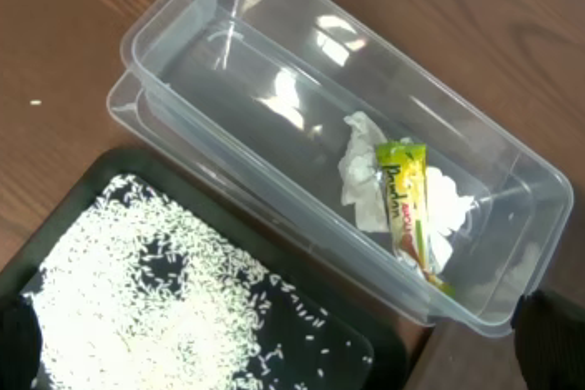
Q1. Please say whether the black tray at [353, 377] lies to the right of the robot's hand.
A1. yes

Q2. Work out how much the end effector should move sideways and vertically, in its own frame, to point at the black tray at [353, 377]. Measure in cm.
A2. right: 6.1 cm, down: 27.8 cm

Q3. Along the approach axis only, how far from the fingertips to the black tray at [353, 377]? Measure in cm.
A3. 21.4 cm

